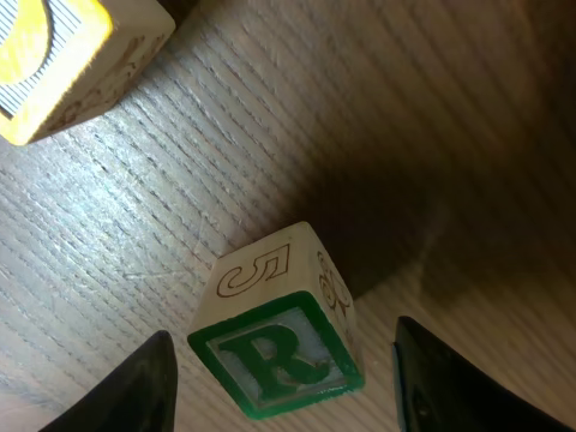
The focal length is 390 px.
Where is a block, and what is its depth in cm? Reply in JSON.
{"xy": [273, 337], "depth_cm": 8.2}
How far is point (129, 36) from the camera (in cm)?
6.5
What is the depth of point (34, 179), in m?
0.103
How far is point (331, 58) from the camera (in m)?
0.085
